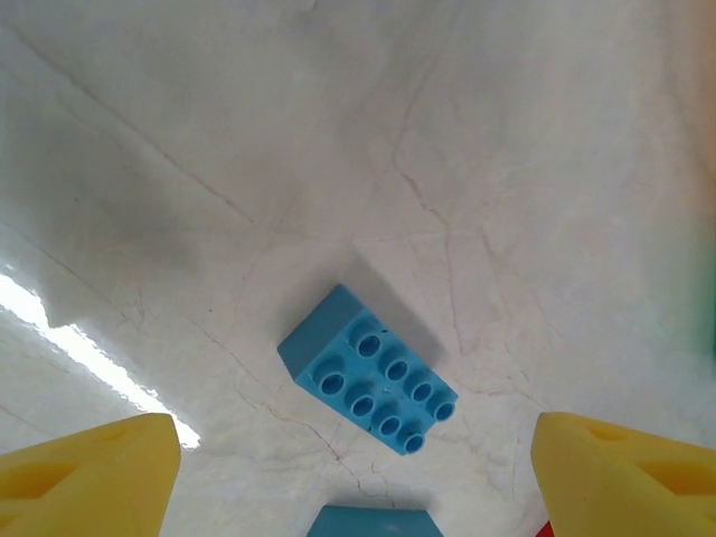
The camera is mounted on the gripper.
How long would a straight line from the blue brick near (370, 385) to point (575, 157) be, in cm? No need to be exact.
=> 12
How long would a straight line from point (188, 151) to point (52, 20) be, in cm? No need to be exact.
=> 4
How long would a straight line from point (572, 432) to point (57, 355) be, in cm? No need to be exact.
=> 13
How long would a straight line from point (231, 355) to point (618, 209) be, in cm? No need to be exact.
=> 18
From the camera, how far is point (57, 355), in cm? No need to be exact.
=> 12
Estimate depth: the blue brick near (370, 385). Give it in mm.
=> 145
